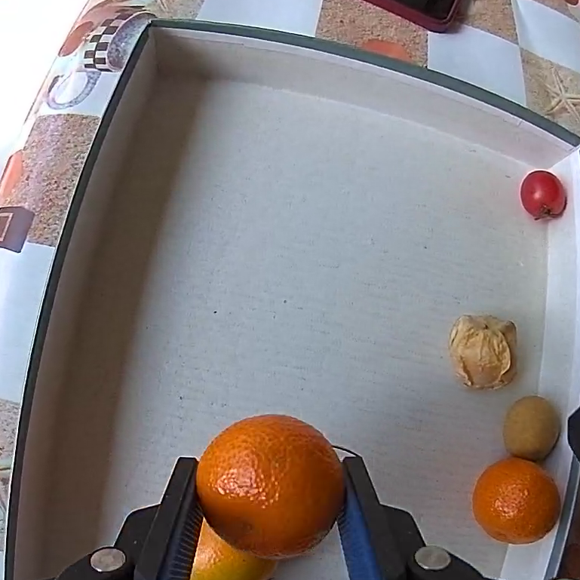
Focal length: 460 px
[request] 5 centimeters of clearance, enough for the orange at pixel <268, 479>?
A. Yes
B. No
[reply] A
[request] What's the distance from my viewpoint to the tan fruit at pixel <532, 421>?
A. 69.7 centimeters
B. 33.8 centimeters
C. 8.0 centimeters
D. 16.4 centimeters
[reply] D
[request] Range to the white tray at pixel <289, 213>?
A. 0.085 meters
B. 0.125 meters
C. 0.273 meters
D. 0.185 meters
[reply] D
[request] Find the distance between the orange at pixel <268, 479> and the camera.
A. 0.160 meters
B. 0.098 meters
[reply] B
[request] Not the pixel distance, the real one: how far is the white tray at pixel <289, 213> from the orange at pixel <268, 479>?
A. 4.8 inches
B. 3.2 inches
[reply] A
